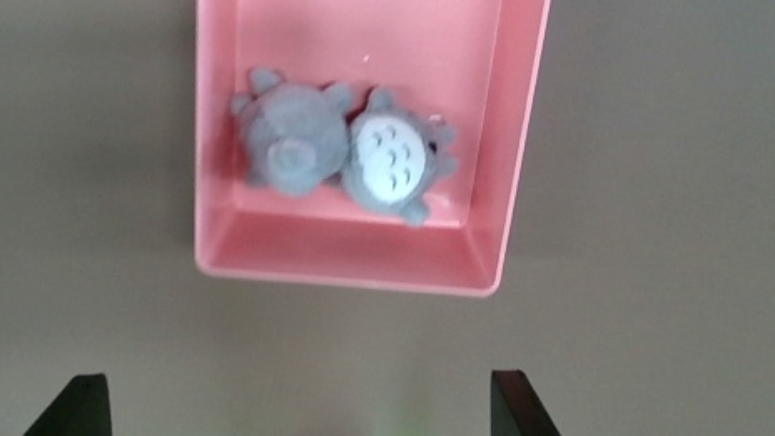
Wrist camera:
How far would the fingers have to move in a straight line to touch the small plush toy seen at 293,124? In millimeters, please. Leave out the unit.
348
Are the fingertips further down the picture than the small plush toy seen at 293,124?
yes
